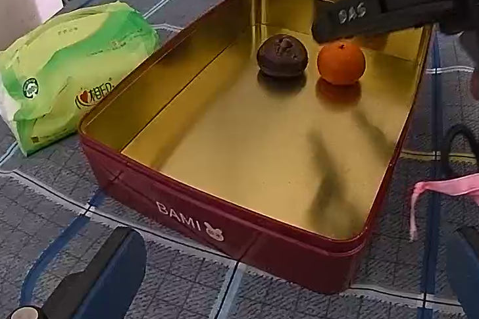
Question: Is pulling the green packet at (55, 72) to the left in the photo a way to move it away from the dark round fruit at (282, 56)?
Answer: Yes

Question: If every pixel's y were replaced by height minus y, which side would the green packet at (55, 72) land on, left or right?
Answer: Left

